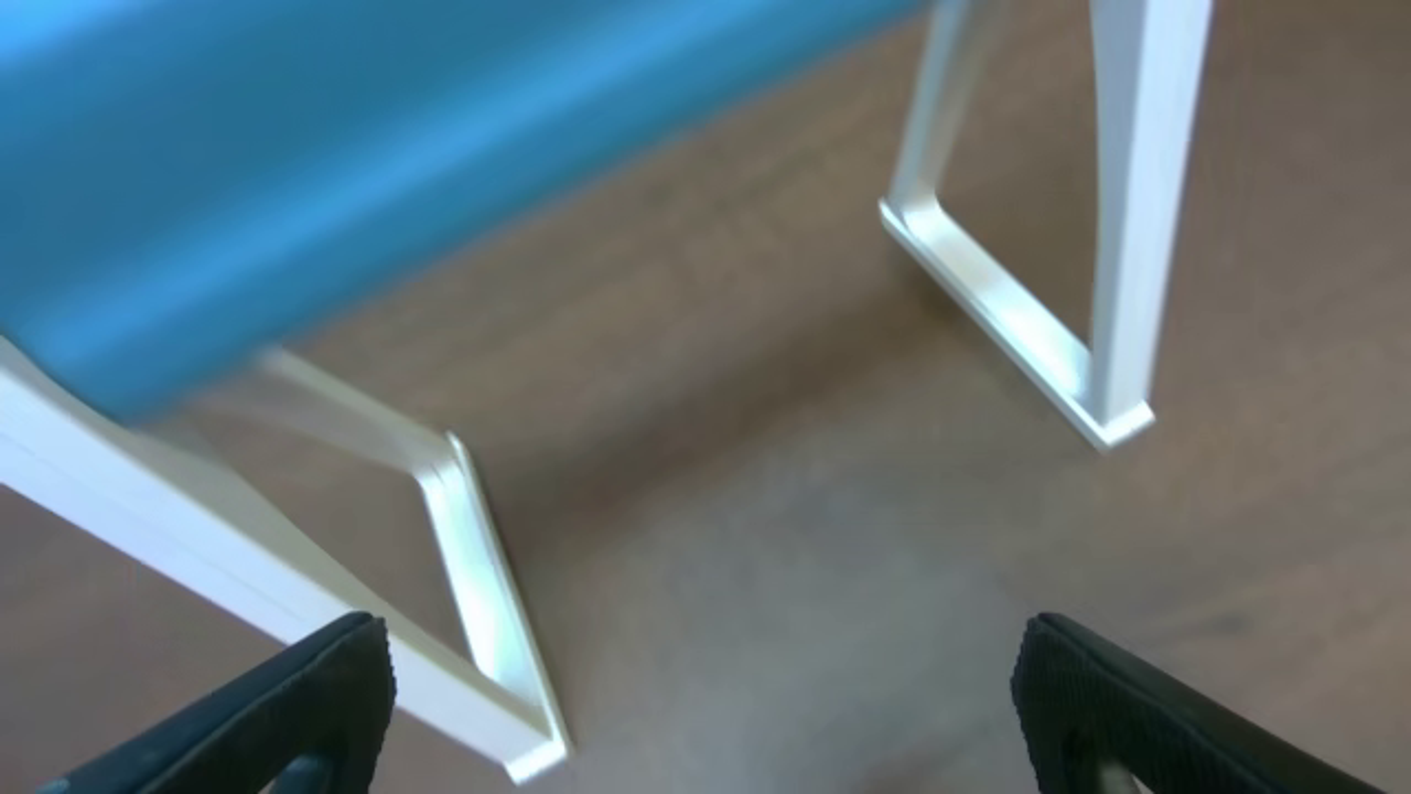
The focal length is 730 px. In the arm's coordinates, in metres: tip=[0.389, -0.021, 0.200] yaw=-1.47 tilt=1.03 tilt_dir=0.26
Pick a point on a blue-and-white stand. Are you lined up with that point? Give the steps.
Blue-and-white stand: at (331, 179)
Where the gripper would land if it went straight down: (838, 758)
Gap right in the image ≈ -0.076 m
Gap up in the image ≈ 0.091 m
Image right, in the arm's axes = (cos(yaw), sin(yaw)) = (cos(-1.47), sin(-1.47)) = (0.101, -0.995)
Image up, in the arm's axes = (-sin(yaw), cos(yaw)) = (0.995, 0.101)
Move = gap right × image right + gap up × image up = -0.076 × (0.101, -0.995) + 0.091 × (0.995, 0.101) = (0.083, 0.085) m
Goal = tip + move = (0.389, -0.021) + (0.083, 0.085) = (0.472, 0.064) m
Distance to move = √(0.083² + 0.085²) = 0.119 m
Lined up (within 0.02 m)? 0.119 ≥ 0.02, so no
